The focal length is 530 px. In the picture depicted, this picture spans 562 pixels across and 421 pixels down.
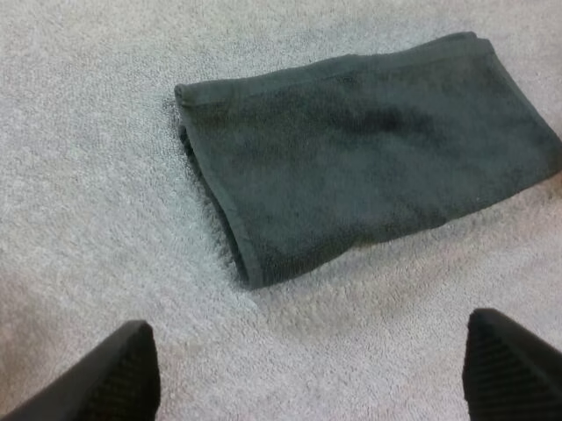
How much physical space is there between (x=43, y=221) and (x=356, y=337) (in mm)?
200

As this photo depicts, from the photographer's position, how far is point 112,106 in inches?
13.52

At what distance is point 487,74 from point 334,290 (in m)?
0.249

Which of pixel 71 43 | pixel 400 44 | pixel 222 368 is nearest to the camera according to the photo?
pixel 222 368

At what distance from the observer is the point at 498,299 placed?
0.389 meters

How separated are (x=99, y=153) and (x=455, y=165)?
25.5cm

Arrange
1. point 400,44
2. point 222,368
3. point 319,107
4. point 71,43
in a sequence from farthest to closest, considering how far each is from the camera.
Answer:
point 400,44
point 319,107
point 71,43
point 222,368

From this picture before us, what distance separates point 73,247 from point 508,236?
12.16 inches

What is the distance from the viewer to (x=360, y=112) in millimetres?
402

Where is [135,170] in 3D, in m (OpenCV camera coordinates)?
(-0.098, -0.031, 0.333)

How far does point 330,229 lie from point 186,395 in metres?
0.137

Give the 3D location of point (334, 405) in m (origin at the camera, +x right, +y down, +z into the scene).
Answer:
(0.025, 0.111, 0.321)

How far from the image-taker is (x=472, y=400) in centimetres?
9.8

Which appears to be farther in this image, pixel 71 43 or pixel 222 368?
pixel 71 43

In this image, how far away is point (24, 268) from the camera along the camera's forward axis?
29.3 centimetres

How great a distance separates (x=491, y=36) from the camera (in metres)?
0.488

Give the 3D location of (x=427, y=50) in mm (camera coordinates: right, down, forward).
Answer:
(111, -140, 445)

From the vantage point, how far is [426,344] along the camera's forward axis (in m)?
0.357

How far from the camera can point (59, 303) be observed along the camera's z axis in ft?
0.959

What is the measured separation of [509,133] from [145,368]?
0.412 metres

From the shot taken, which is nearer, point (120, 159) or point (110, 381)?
point (110, 381)

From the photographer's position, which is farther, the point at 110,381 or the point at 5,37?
the point at 5,37

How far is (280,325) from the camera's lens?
32.8 centimetres
